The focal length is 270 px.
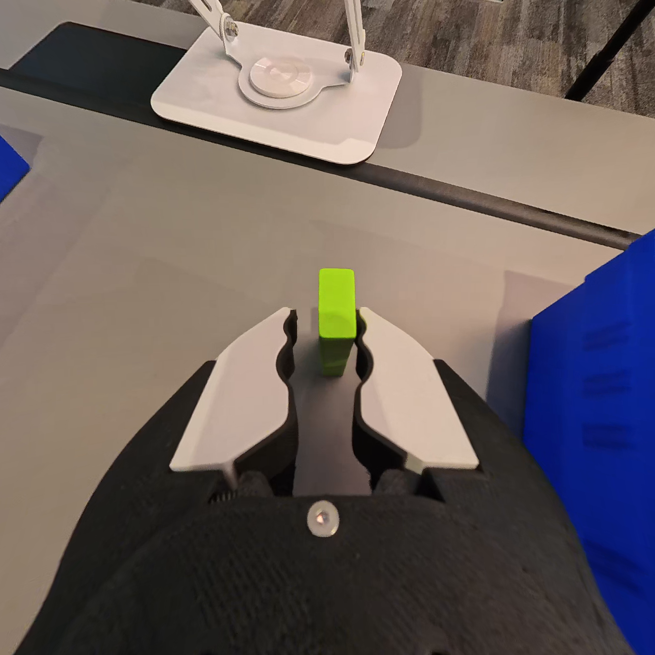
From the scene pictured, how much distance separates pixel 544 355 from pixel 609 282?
0.055 meters

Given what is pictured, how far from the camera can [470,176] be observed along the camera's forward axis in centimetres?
25.0

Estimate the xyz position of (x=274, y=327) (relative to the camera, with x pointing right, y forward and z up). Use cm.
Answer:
(-2.2, 11.2, 0.0)

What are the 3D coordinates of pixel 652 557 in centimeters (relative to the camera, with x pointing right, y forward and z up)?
(10.5, 8.9, -7.4)

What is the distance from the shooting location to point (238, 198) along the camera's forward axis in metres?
0.237

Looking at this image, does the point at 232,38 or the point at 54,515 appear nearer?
the point at 54,515

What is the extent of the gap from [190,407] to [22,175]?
31.7cm

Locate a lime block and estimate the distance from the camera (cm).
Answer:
[336, 311], 10.7 cm

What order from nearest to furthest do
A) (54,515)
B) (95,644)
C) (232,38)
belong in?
1. (95,644)
2. (54,515)
3. (232,38)

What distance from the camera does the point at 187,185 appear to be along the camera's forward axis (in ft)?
0.788

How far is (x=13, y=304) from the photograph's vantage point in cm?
20.0

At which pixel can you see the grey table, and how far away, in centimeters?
[142, 248], 21.8 centimeters

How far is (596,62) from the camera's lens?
1.684ft

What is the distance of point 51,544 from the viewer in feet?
0.504

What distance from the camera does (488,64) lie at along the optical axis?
147.2 cm

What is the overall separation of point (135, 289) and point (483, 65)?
2.099m

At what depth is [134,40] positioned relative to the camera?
0.306 m

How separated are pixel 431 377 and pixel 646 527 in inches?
3.58

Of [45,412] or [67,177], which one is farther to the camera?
[67,177]
